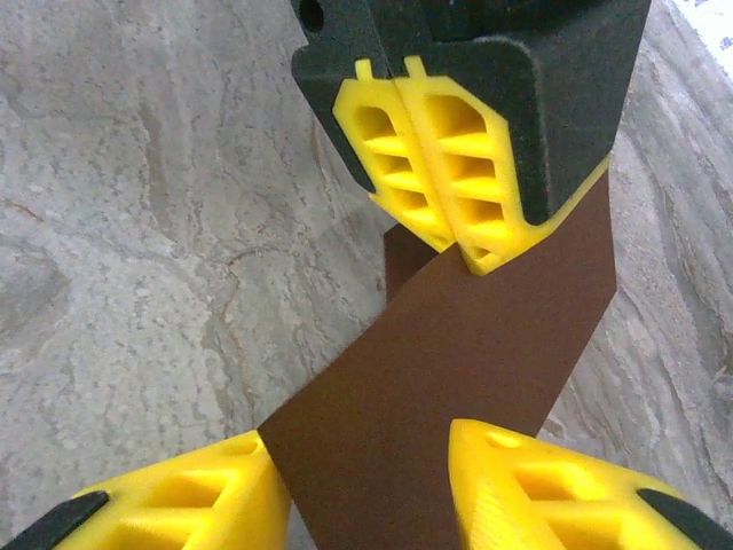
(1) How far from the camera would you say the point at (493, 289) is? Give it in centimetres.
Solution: about 13.1 centimetres
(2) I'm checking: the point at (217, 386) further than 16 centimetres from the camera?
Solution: no
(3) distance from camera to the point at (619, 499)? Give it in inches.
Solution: about 2.4 inches
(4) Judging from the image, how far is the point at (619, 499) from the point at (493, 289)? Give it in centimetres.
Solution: about 7.5 centimetres
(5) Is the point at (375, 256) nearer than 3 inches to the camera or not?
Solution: no
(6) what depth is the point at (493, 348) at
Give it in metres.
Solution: about 0.135 metres
